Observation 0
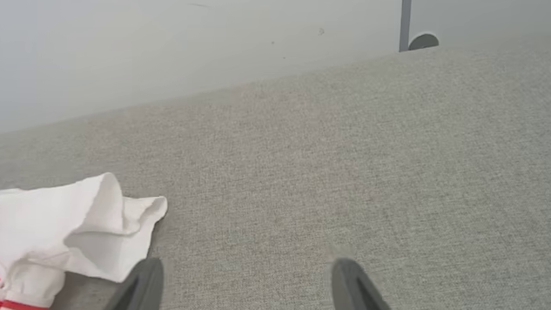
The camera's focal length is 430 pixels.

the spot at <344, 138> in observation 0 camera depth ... 12 inches
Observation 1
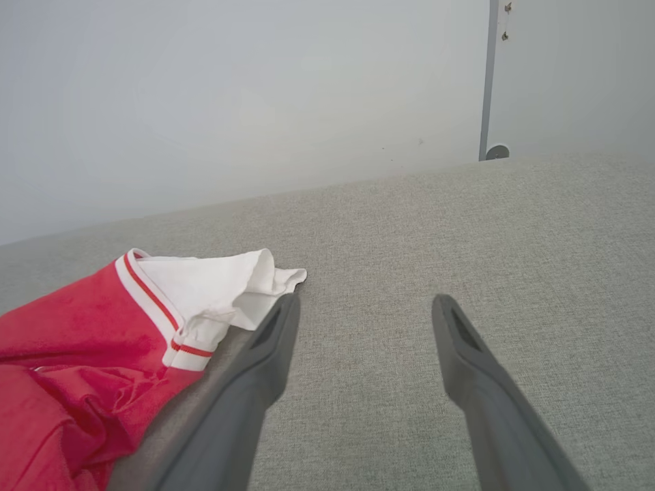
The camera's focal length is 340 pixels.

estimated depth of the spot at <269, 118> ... 22 inches
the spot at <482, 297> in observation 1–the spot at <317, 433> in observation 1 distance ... 6 inches
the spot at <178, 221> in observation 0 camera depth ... 10 inches
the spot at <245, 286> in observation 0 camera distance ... 9 inches
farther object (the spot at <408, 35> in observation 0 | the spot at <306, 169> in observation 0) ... the spot at <408, 35> in observation 0
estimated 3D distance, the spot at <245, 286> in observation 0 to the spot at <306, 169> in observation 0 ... 4 inches
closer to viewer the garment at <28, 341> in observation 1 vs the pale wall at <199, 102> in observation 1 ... the garment
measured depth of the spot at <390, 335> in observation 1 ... 9 inches
